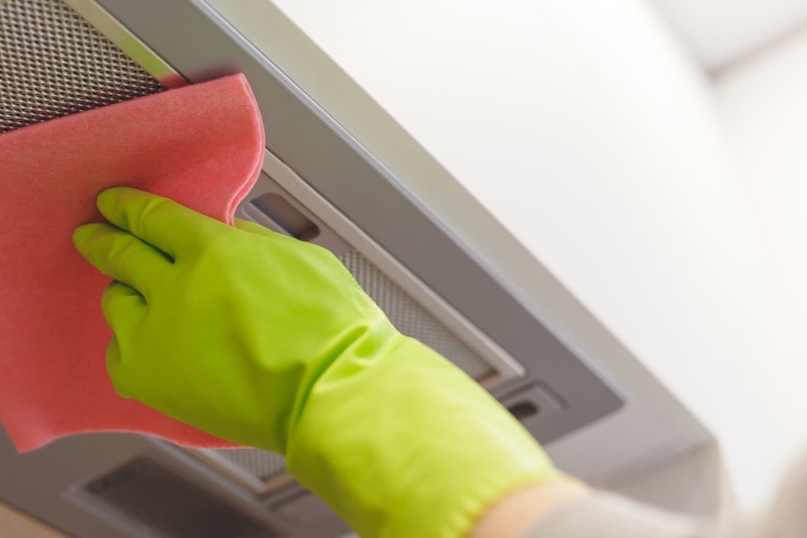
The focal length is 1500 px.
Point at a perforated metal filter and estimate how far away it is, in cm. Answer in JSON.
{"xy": [414, 316], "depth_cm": 108.4}
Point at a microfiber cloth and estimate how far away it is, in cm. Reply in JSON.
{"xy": [30, 255], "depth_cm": 96.4}
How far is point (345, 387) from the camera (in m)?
0.850
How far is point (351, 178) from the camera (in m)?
0.984
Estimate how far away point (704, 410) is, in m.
1.267
